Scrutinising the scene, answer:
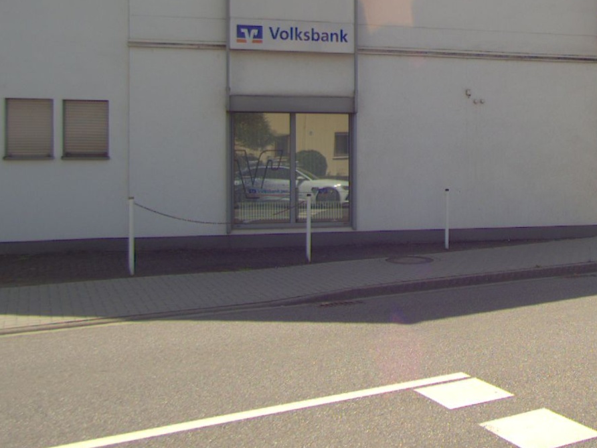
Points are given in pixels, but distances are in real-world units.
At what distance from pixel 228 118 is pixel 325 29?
2201 millimetres

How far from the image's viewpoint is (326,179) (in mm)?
12393

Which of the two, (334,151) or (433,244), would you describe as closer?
(433,244)

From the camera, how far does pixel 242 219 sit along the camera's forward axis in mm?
11615

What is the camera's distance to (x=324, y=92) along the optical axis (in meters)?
11.5

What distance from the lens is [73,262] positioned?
34.3ft

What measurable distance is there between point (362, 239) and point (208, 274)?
3.52 metres

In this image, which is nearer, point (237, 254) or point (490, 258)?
point (490, 258)

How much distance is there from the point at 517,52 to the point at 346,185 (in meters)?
4.03

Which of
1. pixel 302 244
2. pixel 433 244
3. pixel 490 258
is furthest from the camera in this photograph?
pixel 433 244

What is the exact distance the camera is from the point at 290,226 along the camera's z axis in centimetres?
1167

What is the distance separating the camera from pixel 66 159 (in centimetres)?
1133

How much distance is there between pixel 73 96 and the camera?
37.1 feet

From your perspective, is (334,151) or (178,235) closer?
(178,235)

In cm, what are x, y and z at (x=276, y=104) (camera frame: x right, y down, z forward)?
(-36, -194, 1132)

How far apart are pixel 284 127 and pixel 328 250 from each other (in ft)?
7.47

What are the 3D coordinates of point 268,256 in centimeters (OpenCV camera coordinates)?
(-44, 47, 1059)

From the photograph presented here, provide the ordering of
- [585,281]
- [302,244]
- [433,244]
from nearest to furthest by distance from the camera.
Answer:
[585,281]
[302,244]
[433,244]

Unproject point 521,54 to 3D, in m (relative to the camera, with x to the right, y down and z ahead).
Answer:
(4.13, -3.02, 11.64)

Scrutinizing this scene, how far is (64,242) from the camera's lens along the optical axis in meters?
11.5

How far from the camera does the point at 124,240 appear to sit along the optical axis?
936 centimetres

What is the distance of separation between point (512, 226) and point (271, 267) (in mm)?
4954

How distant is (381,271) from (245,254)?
115 inches
